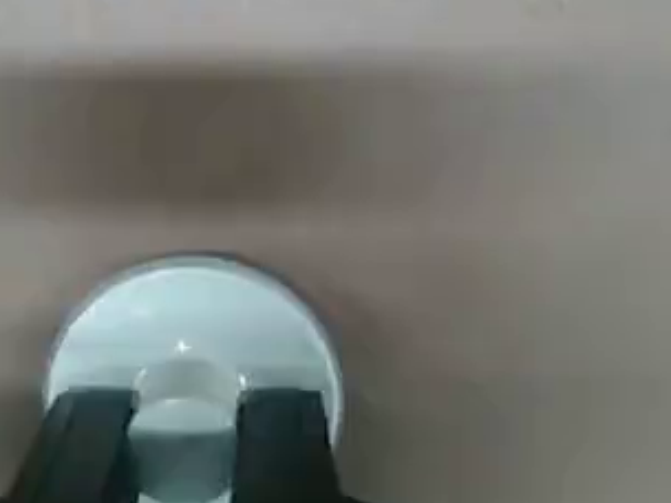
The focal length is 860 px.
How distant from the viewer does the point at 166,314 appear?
15.9cm

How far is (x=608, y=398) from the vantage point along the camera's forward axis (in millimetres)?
196

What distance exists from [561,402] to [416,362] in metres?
0.034

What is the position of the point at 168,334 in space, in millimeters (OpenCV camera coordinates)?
(-31, 15, 159)

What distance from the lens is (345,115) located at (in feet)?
0.559

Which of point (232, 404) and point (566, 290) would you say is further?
point (566, 290)

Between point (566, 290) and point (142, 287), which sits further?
point (566, 290)

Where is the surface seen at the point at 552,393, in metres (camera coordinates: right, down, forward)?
(0.046, 0.030, 0.194)

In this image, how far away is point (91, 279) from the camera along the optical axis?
0.173 metres

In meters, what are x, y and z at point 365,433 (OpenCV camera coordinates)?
(0.006, 0.039, 0.191)

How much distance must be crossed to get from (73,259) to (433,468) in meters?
0.090

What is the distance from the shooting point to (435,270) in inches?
7.17

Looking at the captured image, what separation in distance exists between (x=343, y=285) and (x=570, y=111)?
5.8 cm

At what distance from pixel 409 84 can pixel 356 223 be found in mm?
30

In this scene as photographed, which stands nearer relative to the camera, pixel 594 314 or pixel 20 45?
pixel 20 45

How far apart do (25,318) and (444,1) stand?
107 mm

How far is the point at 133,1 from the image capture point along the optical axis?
158 mm

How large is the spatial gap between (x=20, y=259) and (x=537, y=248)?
0.107 meters

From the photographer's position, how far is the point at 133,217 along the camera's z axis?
171 mm

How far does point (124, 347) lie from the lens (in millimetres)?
158

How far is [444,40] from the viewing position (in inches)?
6.64
